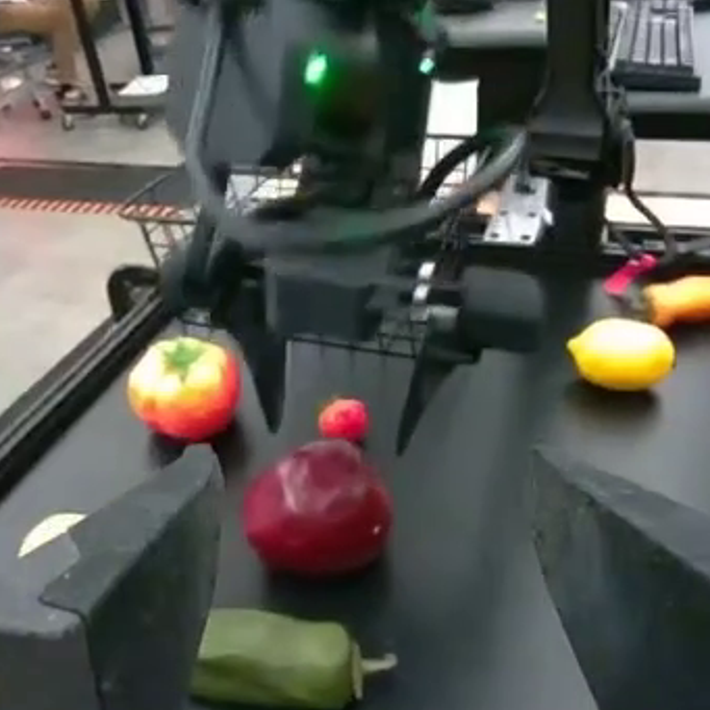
**Question:** Which side of the image centre has room free of the red-orange tomato at 182,384, right or left?
A: left B: right
**Answer:** B

**Question:** To bring the red-orange tomato at 182,384 horizontally closer to the lemon at 623,350, is moving it rightward in the image the wrong way?
A: yes B: no
**Answer:** B

